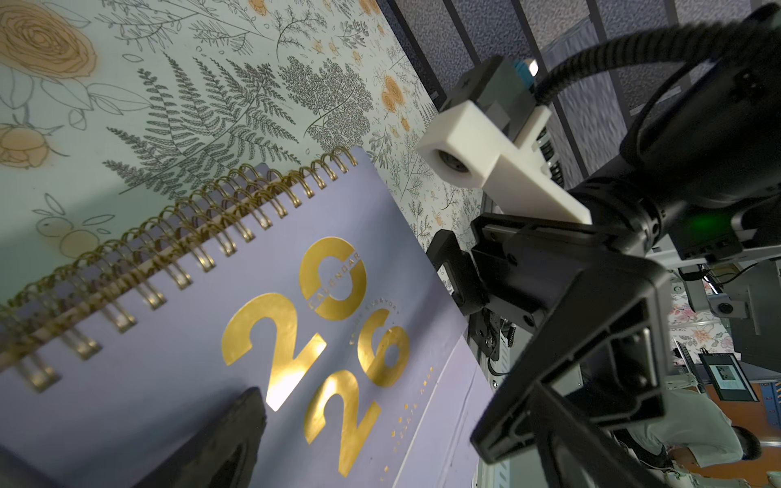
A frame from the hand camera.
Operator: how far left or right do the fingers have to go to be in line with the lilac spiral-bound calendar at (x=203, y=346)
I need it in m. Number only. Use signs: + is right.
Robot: -0.063
